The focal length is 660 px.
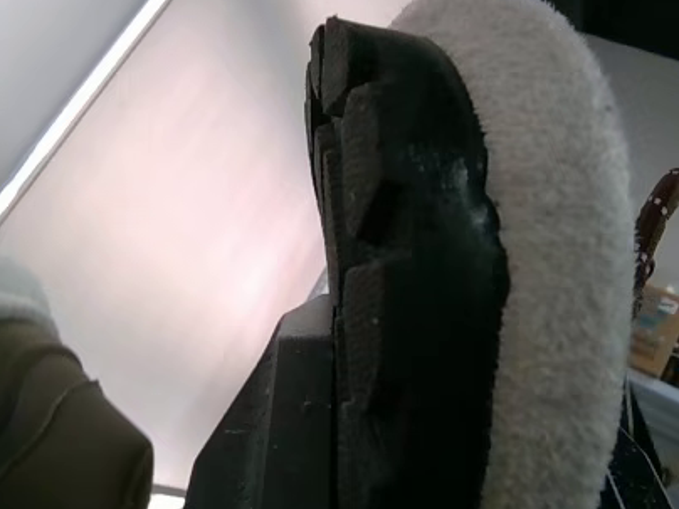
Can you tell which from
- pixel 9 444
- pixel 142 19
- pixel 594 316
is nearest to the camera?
pixel 594 316

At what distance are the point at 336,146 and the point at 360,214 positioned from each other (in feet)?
0.048

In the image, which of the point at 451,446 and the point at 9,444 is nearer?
the point at 451,446

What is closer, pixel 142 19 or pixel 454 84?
pixel 454 84

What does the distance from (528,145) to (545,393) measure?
21 mm

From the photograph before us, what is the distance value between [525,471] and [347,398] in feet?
0.058

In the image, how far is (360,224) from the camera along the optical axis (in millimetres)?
62

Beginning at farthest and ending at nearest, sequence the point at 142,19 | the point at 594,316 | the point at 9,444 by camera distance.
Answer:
1. the point at 142,19
2. the point at 9,444
3. the point at 594,316

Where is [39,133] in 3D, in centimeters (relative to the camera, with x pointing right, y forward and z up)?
(-47.9, 105.1, 19.4)

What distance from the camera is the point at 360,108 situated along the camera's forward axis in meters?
0.063

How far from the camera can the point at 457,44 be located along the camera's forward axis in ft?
0.220

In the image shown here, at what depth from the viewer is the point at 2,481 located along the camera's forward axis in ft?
0.528

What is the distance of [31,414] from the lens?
0.168 metres

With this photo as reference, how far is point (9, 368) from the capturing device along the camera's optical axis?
0.172 m

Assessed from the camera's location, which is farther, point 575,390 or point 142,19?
point 142,19

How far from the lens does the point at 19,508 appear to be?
0.162m

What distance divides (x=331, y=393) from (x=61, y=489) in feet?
0.429

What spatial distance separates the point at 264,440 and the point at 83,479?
0.420 feet

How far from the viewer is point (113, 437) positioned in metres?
0.179

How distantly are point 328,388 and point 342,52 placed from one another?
0.035m

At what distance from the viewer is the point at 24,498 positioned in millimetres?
163

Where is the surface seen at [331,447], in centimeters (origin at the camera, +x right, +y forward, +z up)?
(-0.1, 6.3, -1.8)

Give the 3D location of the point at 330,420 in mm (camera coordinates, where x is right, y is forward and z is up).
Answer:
(-1, 64, -16)
